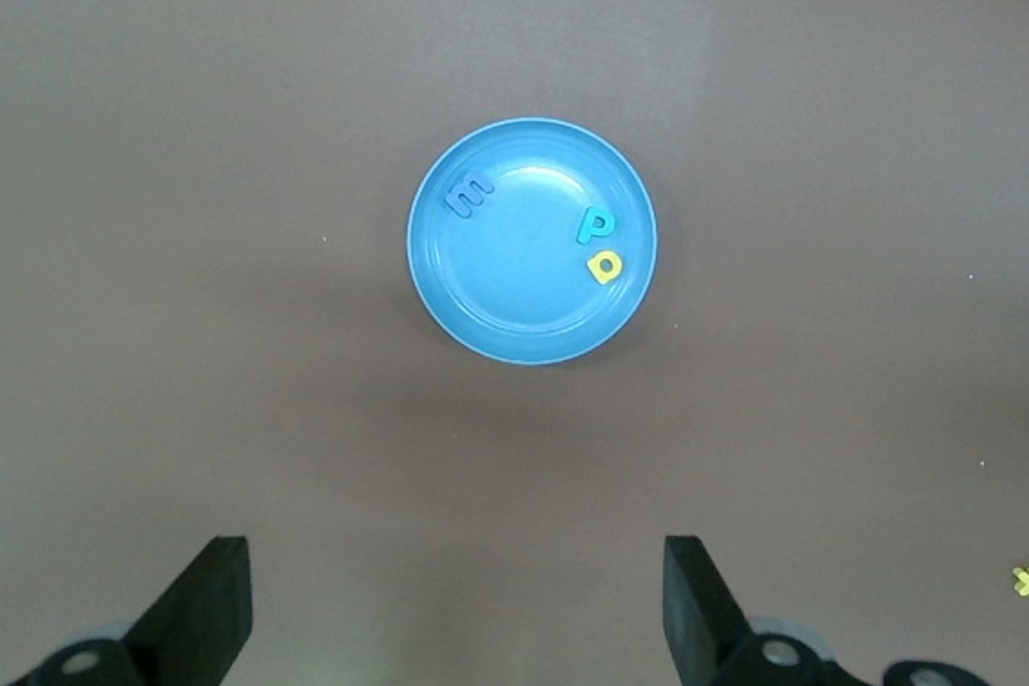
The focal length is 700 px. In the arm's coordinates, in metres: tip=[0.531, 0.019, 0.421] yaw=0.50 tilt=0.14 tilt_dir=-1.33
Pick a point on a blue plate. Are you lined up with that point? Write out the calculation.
Blue plate: at (531, 243)
Spot straight below the gripper: (508, 250)
Offset right in the picture ≈ 0.019 m
Offset up in the picture ≈ 0.006 m
Picture right, in the arm's axes = (cos(yaw), sin(yaw)) = (cos(0.50), sin(0.50)) = (0.878, 0.479)
Picture up, in the arm's axes = (-sin(yaw), cos(yaw)) = (-0.479, 0.878)
Move = offset right · picture right + offset up · picture up = 0.019 · (0.878, 0.479) + 0.006 · (-0.479, 0.878) = (0.014, 0.014) m
Goal = tip + move = (0.531, 0.019) + (0.014, 0.014) = (0.545, 0.033) m
Distance to move = √(0.014² + 0.014²) = 0.01980 m
Lined up (within 0.02 m)? 0.01980 < 0.02, so yes
